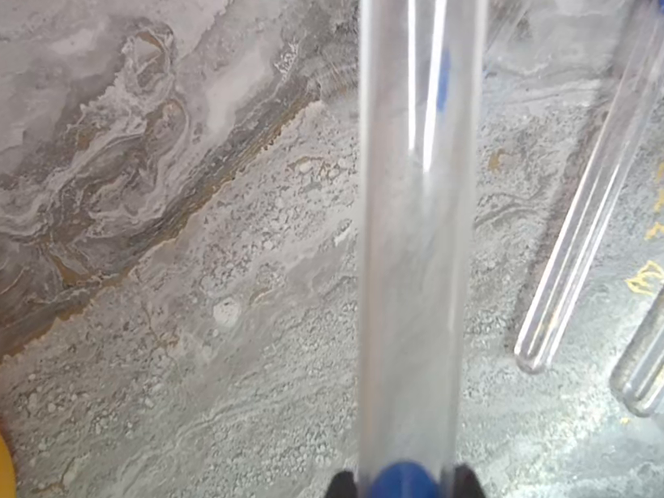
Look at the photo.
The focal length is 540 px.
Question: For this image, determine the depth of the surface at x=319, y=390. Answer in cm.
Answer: 22.4

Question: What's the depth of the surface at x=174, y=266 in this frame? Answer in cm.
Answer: 22.7

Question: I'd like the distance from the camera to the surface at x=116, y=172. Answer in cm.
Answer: 22.7

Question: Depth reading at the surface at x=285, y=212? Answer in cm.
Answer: 21.9

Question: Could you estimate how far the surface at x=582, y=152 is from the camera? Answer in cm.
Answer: 20.1

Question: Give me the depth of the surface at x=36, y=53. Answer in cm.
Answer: 22.6

